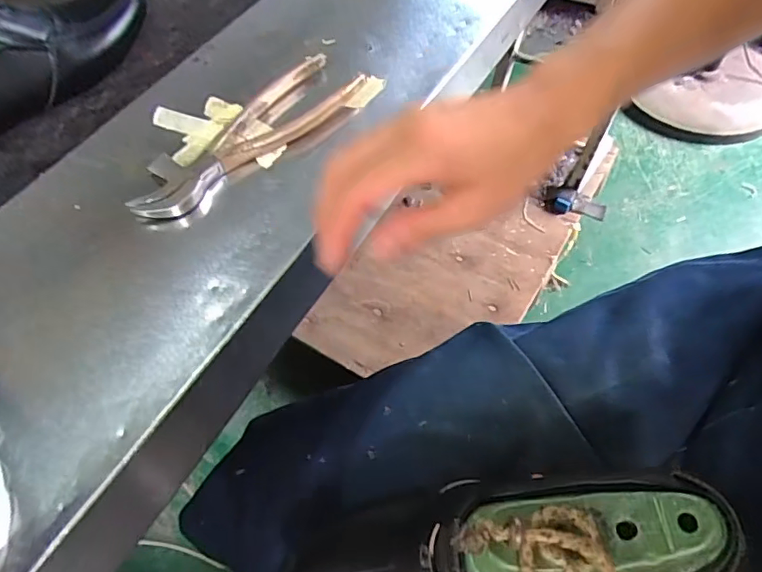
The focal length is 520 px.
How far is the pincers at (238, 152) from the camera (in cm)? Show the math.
Edges: (147, 219), (364, 74)
Real size ≈ 19.7 cm
Size in pixels = √((364 − 147)² + (219 − 74)²) = 261 px
Depth = focal length × real size ÷ size in pixels = 520 × 19.7 ÷ 261 = 39.2 cm
